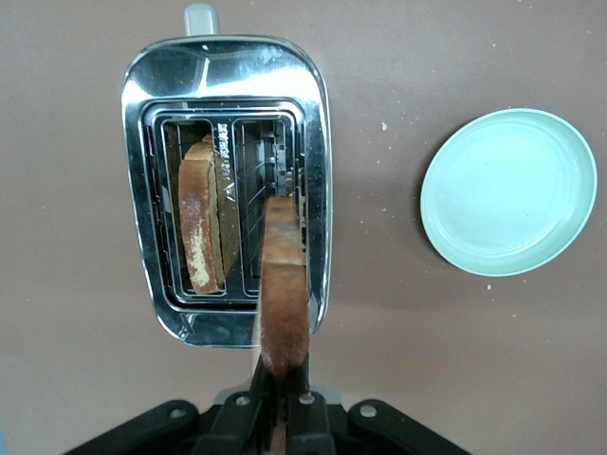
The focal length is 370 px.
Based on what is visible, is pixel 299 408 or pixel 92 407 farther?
pixel 92 407

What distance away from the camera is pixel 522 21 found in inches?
15.42

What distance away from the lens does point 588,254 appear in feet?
1.530

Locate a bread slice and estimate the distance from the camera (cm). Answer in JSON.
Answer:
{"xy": [283, 284], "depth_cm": 14.2}

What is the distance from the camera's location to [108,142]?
448mm

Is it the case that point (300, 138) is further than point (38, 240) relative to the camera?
No

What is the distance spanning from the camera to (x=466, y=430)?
0.557 metres

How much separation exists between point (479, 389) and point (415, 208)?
29.5cm

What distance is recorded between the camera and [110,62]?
420mm

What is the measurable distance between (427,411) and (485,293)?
0.207m

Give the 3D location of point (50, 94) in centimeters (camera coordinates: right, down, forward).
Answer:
(-30.5, -16.4, 43.4)

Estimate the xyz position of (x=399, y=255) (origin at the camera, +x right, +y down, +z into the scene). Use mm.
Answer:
(121, 31, 477)

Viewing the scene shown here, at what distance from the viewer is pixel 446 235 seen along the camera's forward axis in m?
0.454

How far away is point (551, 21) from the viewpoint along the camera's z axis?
39.1 cm

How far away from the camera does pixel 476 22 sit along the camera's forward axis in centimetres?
39.4

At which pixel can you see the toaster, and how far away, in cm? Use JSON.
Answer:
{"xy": [152, 180], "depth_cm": 27.6}

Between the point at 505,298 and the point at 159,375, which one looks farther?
the point at 159,375

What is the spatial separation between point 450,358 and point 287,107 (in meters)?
0.435

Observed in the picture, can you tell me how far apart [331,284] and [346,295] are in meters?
0.026
